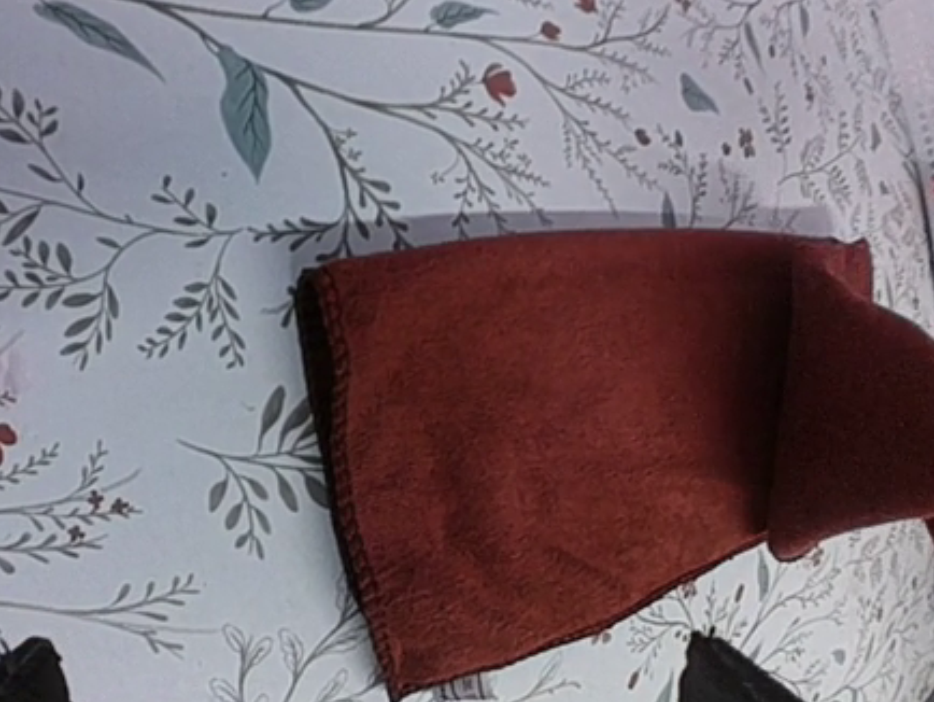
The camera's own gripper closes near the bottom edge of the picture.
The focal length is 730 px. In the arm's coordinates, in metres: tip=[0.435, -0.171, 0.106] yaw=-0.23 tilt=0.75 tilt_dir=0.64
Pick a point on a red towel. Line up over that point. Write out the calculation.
Red towel: pixel (547, 408)
Where the gripper would land: (174, 551)
Gap right in the picture ~ 0.124 m
Gap up in the picture ~ 0.036 m
Picture right, in the arm's axes = (cos(yaw), sin(yaw)) = (cos(-0.23), sin(-0.23)) = (0.974, -0.228)
Picture up, in the arm's axes = (-sin(yaw), cos(yaw)) = (0.228, 0.974)
Move = gap right * picture right + gap up * picture up = 0.124 * (0.974, -0.228) + 0.036 * (0.228, 0.974) = (0.129, 0.007) m
New position = tip + move = (0.435, -0.171) + (0.129, 0.007) = (0.564, -0.164) m
Length of the move = sqrt(0.129**2 + 0.007**2) = 0.129 m
Lined up before the move (within 0.02 m)? 0.129 >= 0.02, so no
